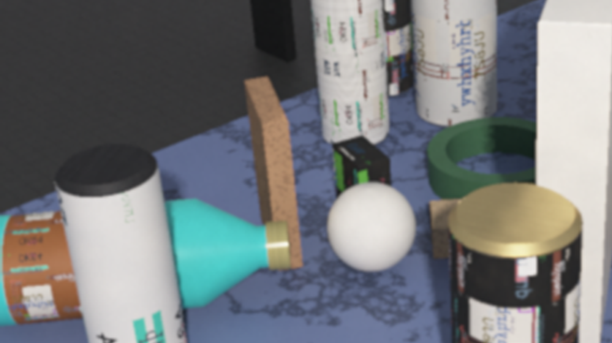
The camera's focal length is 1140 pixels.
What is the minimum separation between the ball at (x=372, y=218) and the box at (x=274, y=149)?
1.8 cm
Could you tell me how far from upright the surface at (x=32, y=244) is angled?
57°
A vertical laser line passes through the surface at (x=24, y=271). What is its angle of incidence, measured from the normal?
60°
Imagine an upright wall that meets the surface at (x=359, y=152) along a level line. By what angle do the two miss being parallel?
89°
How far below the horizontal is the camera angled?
29°
